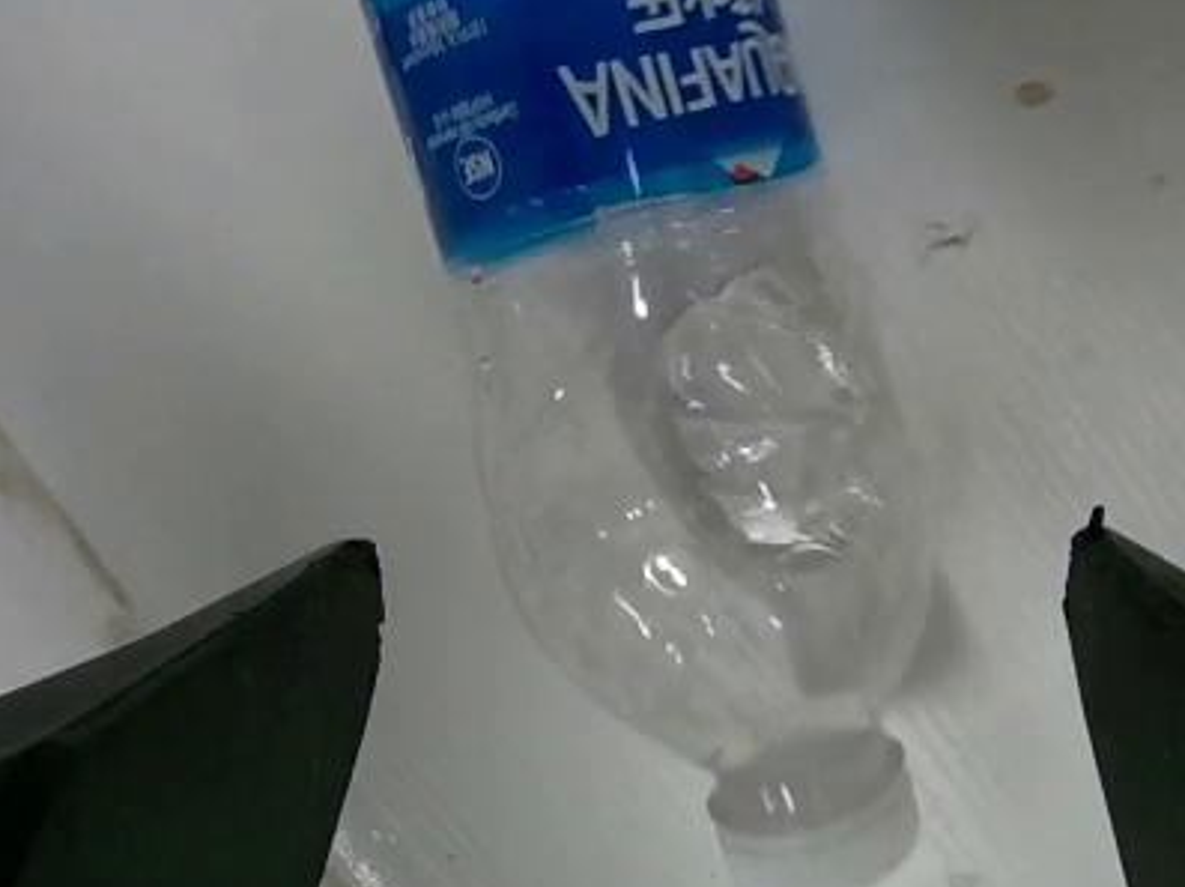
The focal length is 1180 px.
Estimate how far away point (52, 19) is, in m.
0.224
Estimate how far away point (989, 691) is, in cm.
21.2
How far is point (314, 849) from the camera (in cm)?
12.7
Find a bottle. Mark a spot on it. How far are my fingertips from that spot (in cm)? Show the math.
Where the fingertips would meet: pixel (722, 561), depth ~ 14.9 cm
Bottle: pixel (702, 482), depth ~ 21.5 cm
Ahead = object depth - fingertip depth = 21.5 - 14.9 = 6.6 cm
Right of the fingertips ~ -0.6 cm
Down from the fingertips ~ -0.6 cm
Straight-line distance = sqrt(ahead**2 + right**2 + down**2) = sqrt(6.6**2 + (-0.6)**2 + (-0.6)**2) = 6.7 cm
